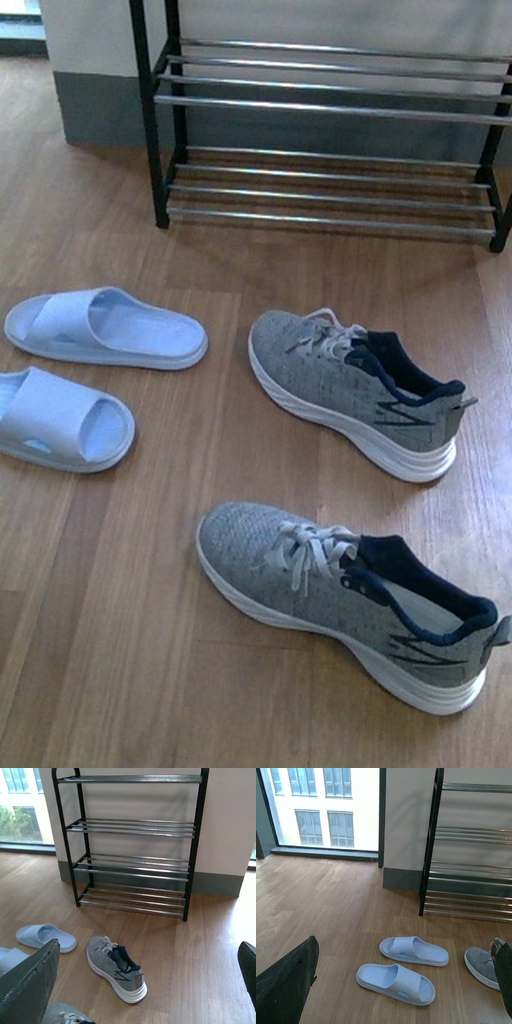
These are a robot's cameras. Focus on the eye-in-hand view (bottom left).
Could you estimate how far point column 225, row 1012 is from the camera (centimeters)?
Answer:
59.4
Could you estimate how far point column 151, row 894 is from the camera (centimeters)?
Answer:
110.4
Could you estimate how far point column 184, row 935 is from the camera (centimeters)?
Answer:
84.5
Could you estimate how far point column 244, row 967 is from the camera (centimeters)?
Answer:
9.1
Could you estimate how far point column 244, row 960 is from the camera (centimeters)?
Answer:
9.2
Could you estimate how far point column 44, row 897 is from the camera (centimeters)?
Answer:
110.5
